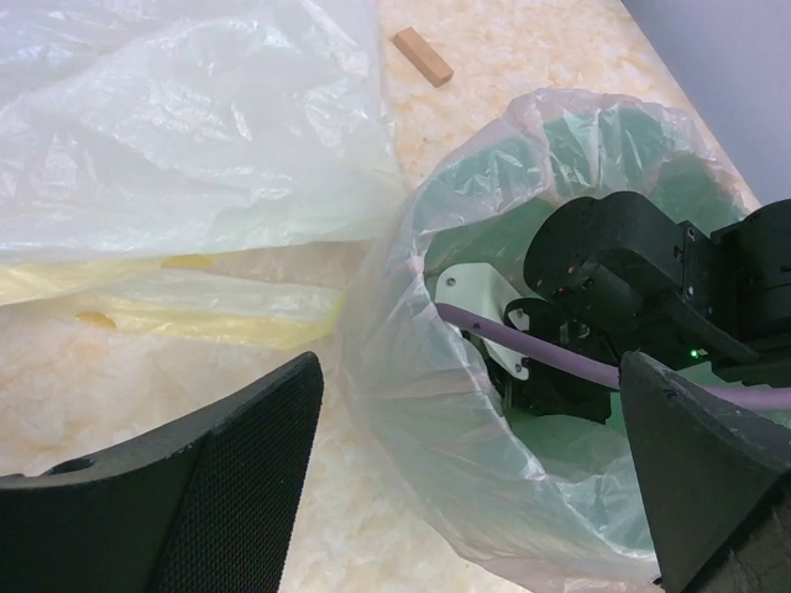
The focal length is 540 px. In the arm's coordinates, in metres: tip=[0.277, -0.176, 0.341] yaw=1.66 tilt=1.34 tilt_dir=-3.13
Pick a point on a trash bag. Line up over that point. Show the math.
Trash bag: pixel (522, 482)
Where the gripper would land: (335, 488)
Error right in the image ≈ 0.047 m
Error up in the image ≈ -0.021 m
Image right, in the arm's axes = (cos(yaw), sin(yaw)) = (cos(1.66), sin(1.66)) = (-0.089, 0.996)
Image up, in the arm's axes = (-sin(yaw), cos(yaw)) = (-0.996, -0.089)
Move = error right × image right + error up × image up = 0.047 × (-0.089, 0.996) + (-0.021) × (-0.996, -0.089) = (0.017, 0.049) m
Target = tip + move = (0.277, -0.176) + (0.017, 0.049) = (0.294, -0.127) m
Length of the move = √(0.017² + 0.049²) = 0.052 m
Lined up before moving (within 0.02 m)? 0.052 ≥ 0.02, so no
